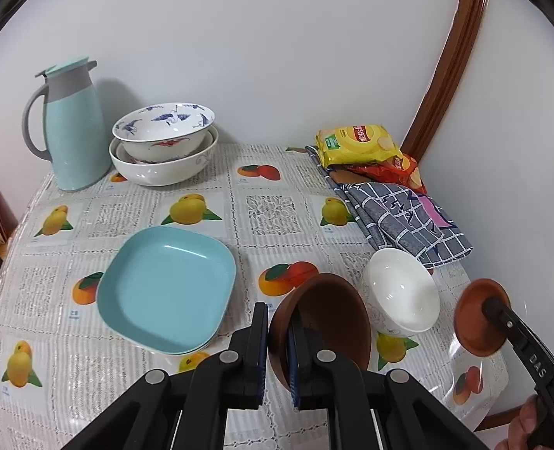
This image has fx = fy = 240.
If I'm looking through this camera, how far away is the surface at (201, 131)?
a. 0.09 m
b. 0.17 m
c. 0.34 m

c. 0.34 m

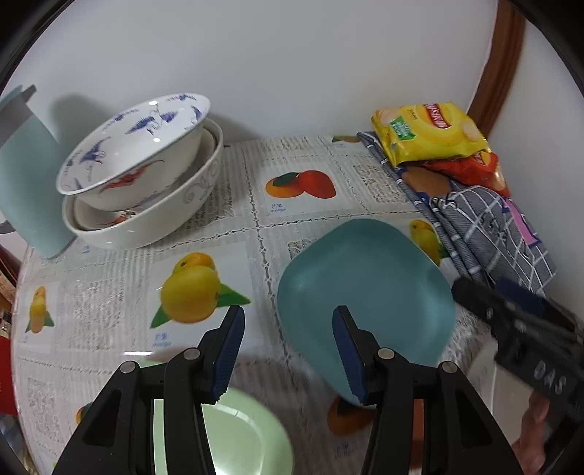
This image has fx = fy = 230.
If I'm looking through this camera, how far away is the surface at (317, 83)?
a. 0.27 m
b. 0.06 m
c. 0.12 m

a. 0.27 m

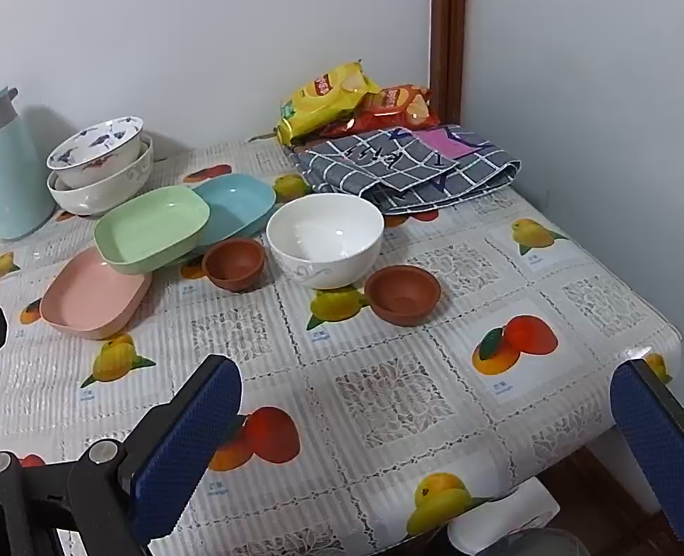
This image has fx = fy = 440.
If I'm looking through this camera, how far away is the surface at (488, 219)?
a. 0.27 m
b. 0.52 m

b. 0.52 m

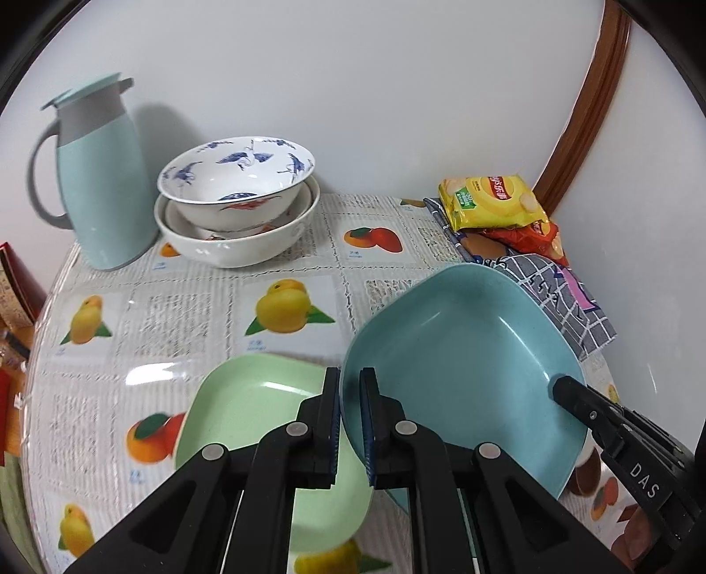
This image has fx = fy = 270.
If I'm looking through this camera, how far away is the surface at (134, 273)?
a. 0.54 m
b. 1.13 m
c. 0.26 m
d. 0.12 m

c. 0.26 m

